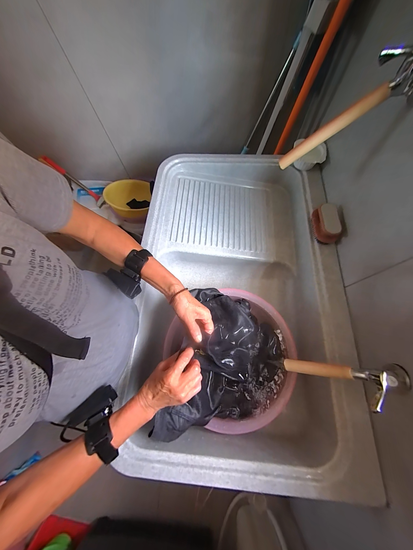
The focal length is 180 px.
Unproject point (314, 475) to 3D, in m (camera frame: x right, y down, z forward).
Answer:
(0.205, 0.383, 0.349)

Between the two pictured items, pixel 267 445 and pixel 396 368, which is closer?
pixel 396 368

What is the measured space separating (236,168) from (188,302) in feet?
1.889

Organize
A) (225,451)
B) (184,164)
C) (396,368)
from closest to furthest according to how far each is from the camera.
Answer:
(396,368), (225,451), (184,164)

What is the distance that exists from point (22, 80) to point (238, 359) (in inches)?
55.38

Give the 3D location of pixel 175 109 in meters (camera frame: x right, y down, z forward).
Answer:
(-0.176, -0.946, 1.043)

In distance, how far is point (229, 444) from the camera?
1.387ft

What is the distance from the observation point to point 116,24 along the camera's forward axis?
0.610 meters

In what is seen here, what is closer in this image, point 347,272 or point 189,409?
point 189,409

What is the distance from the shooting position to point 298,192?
629 mm

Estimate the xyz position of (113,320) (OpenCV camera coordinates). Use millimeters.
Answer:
(-182, 90, 360)

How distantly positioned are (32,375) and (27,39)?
3.810 ft

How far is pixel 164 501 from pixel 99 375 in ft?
4.235

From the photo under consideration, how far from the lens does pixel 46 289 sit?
0.670 feet

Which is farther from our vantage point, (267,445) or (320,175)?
(320,175)

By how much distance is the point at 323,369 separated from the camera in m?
0.366

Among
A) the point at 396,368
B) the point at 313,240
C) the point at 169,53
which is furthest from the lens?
the point at 169,53

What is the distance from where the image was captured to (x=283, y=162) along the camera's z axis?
43.2 cm

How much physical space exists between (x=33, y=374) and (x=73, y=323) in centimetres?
7.4

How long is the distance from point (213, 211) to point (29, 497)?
2.313 ft

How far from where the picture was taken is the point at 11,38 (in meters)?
0.673

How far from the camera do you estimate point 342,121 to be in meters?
0.347

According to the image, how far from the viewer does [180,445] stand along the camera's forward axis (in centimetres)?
39.5
